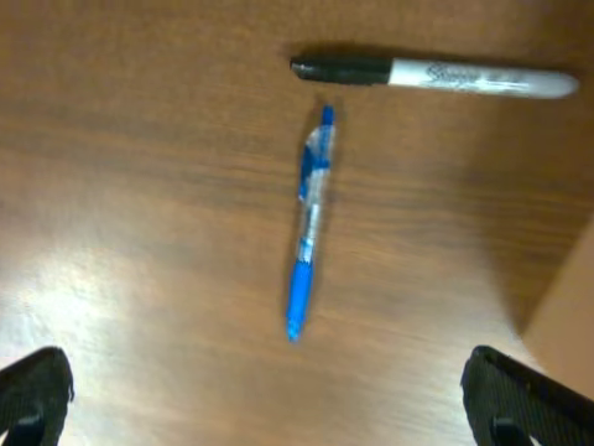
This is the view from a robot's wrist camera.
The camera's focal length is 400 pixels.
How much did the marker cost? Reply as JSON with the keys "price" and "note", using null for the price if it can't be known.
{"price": null, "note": "I can't tell what the marker cost from the photo."}
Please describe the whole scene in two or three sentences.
A blue pen with a clear barrel lies on a brown wooden surface, with a black-capped marker with a light grey barrel above it. Part of a plain tan object shows at the right edge, and light reflects off the surface on the left. Two dark gripper fingertips are visible in the bottom corners.
How much more must the gripper move forward for its fingers to be level with the blue pen at <306, 248>? Tell me briefly.
136 mm or so.
Is the arm lined up on the blue pen at <306, 248>, give or take 20 mm? (Y/N)
N
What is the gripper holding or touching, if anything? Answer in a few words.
Nothing; it's open and empty.
